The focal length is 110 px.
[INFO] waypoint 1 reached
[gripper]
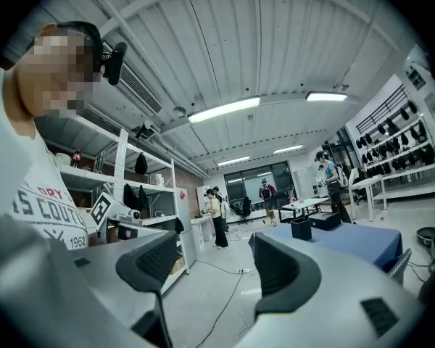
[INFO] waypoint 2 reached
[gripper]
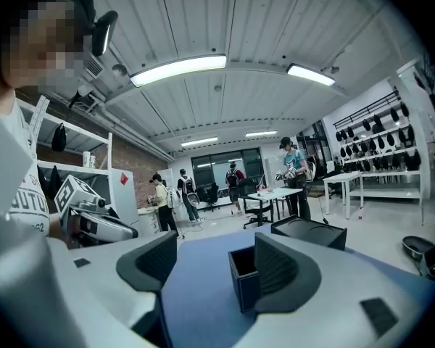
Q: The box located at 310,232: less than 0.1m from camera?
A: Nope.
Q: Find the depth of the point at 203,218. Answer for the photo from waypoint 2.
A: 3.38m.
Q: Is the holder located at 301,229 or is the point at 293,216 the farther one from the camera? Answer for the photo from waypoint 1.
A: The point at 293,216.
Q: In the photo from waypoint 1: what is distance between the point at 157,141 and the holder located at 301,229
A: 2.46m.
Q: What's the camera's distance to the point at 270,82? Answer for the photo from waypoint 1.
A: 1.47m.
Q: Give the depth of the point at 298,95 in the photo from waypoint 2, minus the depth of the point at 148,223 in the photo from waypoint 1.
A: 1.02m.
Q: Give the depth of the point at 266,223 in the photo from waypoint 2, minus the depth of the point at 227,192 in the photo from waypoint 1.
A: -2.36m.
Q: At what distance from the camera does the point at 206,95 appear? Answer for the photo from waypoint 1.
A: 1.62m.
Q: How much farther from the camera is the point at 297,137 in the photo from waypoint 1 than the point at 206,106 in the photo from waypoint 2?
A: 1.04m.
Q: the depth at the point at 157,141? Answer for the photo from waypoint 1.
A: 2.01m.
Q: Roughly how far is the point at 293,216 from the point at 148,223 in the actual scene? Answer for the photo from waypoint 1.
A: 2.49m.
